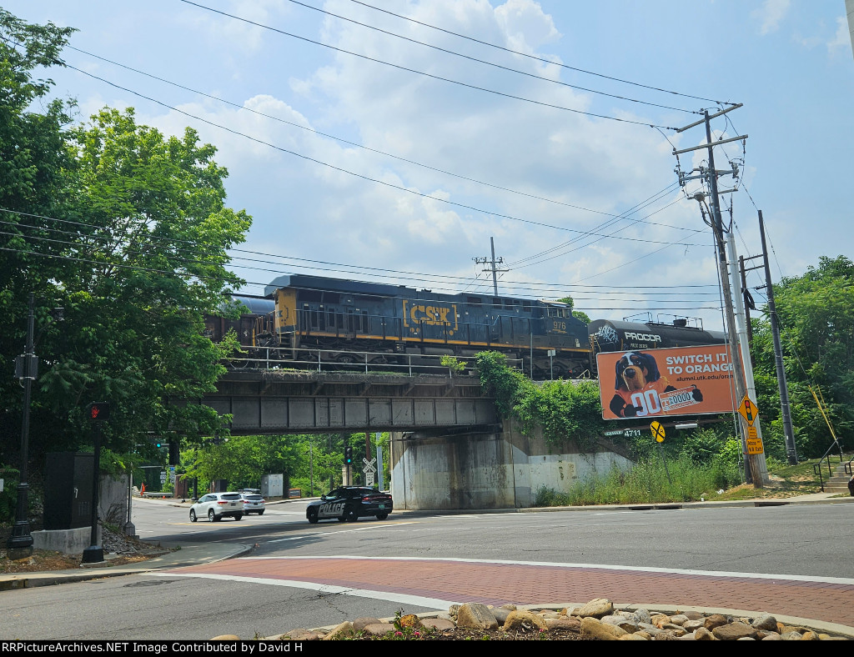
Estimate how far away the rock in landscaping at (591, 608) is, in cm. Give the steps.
Endpoints: (571, 611), (613, 611)
Actual span ≈ 38.4 cm
Span in pixels = 613 - 571 = 42 px
Focal length ≈ 680 px
Distance from the camera = focal length * actual span / span in pixels = 680 * 38.4 / 42 = 621.7 cm
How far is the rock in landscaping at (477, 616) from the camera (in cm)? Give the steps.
Endpoints: (456, 617), (497, 622)
Actual span ≈ 36.6 cm
Span in pixels = sqrt((497 - 456)^2 + (622 - 617)^2) = 41 px
Distance from the camera = focal length * actual span / span in pixels = 680 * 36.6 / 41 = 607.0 cm
